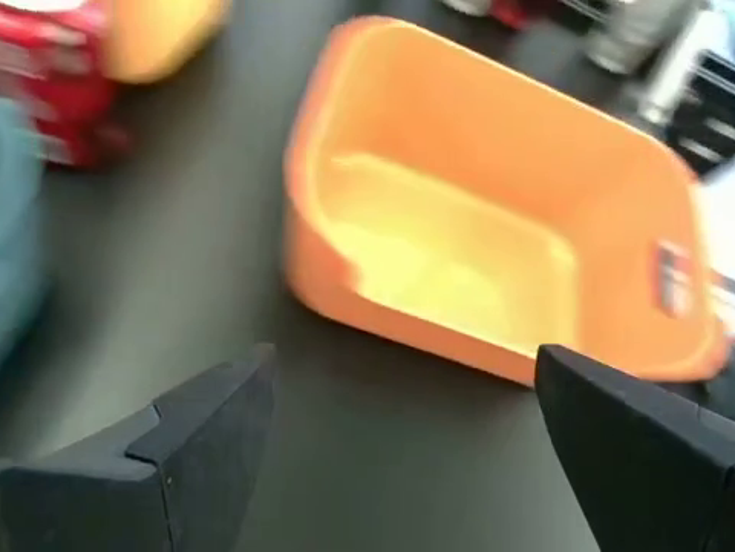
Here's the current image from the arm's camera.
> Find the depth of the small sticker seen at [672, 282]. A rough figure will do. Say it as you would aloud.
Three hundred forty-six millimetres
> What is the depth value of pixel [650, 141]? A rough figure will do. Say it as you would aloud.
Three hundred sixty-eight millimetres
> The orange bin seen at [510, 262] vs pixel [542, 492], which is nearer the lens?
Pixel [542, 492]
> Which object lies further away from the lens, pixel [380, 163] or pixel [599, 520]?
Pixel [380, 163]
> For pixel [271, 212] and pixel [75, 146], whose distance to the camera is larger?
Pixel [271, 212]
> Looking at this photo, what's the depth of pixel [199, 151]? A rough figure will do. Say it as you would aloud.
Three hundred seventy-six millimetres
